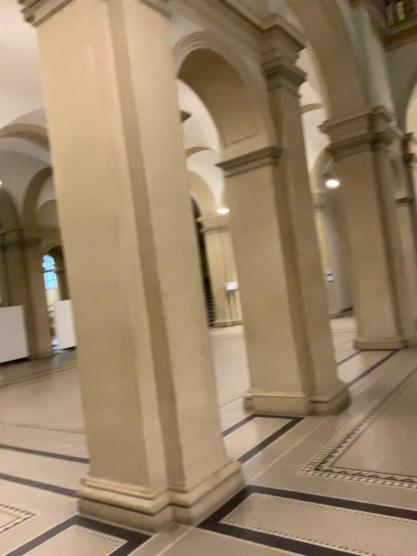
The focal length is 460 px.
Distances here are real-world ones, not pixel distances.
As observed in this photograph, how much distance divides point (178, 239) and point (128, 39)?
154 cm

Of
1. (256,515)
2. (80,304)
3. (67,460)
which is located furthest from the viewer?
(67,460)

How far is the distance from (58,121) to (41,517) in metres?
3.11

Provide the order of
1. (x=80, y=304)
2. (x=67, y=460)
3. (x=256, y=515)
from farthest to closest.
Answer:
(x=67, y=460) → (x=80, y=304) → (x=256, y=515)

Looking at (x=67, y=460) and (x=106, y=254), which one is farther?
(x=67, y=460)

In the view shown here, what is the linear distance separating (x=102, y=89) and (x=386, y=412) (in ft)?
13.8

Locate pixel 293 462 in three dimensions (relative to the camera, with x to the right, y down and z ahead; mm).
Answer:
(727, 1613, 4008)

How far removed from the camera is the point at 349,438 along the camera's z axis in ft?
14.4

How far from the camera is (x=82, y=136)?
3.52 m

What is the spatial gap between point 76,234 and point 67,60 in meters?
1.34

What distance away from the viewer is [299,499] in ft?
10.9

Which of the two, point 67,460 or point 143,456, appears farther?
point 67,460

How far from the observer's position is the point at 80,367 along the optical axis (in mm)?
3645

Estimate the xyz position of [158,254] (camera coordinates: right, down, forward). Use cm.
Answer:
(-38, -17, 348)

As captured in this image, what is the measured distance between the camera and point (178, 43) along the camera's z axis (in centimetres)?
384

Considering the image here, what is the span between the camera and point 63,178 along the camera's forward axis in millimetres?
3705

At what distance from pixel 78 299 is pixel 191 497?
168 centimetres

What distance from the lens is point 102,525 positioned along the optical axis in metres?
3.37

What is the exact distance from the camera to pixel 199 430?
11.6ft

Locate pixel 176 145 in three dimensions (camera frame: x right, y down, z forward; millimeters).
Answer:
(-267, -1047, 3703)

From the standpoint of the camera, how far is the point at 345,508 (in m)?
3.14

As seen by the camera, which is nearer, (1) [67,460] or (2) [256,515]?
(2) [256,515]

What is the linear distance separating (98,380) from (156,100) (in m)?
2.23
